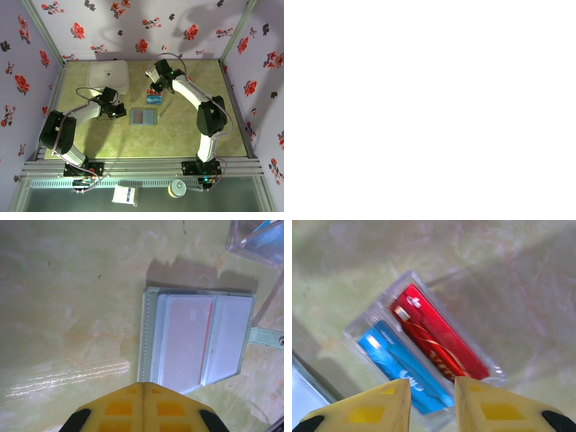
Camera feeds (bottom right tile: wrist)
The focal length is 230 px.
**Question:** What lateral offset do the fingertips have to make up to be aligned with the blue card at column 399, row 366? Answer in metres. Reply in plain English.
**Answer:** To line the gripper up with the blue card at column 399, row 366, it needs to move 0.024 m to the left.

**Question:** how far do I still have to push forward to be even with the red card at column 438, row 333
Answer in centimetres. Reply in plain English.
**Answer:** The fingertips would draw even with the red card at column 438, row 333 after a forward move of 7.4 cm.

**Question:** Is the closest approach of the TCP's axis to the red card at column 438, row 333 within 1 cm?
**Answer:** Nope.

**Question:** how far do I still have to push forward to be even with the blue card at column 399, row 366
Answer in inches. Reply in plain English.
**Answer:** The remaining forward travel before the fingers are even with the blue card at column 399, row 366 is 3.0 in.

